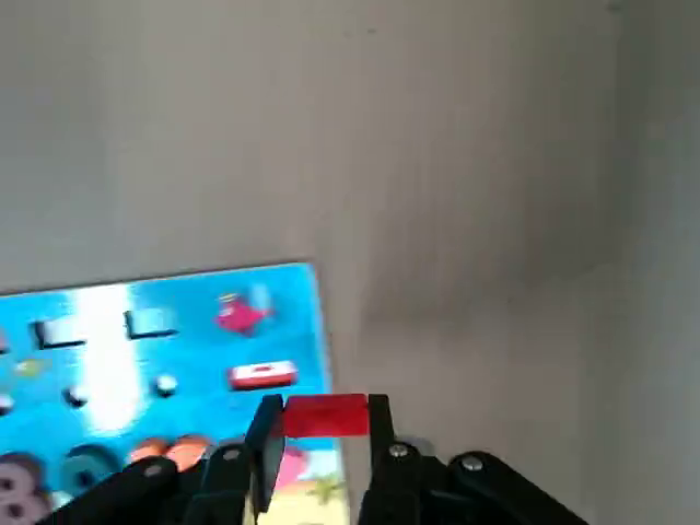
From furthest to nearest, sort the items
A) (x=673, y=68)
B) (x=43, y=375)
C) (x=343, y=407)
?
(x=43, y=375)
(x=673, y=68)
(x=343, y=407)

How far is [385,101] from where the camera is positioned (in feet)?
0.650

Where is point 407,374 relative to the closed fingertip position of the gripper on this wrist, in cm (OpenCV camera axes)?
(3.8, 0.3, 6.5)

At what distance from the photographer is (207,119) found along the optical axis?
0.201m

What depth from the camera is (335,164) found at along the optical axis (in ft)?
0.667

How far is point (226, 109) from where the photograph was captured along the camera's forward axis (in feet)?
0.655

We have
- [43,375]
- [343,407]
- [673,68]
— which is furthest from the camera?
[43,375]

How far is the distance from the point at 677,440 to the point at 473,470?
196 millimetres

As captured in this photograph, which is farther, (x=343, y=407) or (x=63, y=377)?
(x=63, y=377)

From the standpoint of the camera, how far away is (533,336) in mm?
216

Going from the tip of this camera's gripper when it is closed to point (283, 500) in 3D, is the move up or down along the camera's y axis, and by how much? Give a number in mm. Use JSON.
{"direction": "down", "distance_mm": 75}

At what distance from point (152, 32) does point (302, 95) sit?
2.95 inches

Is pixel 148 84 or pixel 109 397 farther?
pixel 109 397

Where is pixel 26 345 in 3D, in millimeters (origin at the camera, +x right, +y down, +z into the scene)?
(-169, 42, 219)

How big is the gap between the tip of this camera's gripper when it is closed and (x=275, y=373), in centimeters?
7.2

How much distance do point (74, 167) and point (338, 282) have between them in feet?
0.462

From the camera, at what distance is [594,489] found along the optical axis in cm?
22.9

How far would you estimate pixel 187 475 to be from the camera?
0.358 ft

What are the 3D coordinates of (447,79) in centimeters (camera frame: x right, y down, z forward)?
(4.5, -8.6, 19.6)

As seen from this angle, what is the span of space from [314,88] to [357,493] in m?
0.213

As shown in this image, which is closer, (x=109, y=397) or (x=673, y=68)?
(x=673, y=68)

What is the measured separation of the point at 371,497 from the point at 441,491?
0.025 m

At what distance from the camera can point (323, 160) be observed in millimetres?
203

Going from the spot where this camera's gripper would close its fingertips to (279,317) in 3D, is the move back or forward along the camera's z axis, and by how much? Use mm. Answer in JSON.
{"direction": "forward", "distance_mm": 59}

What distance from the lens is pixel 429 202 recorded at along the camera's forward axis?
0.206m

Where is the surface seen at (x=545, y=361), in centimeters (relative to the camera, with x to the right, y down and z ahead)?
(10.0, 5.0, 21.8)

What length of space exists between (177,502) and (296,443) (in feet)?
0.457
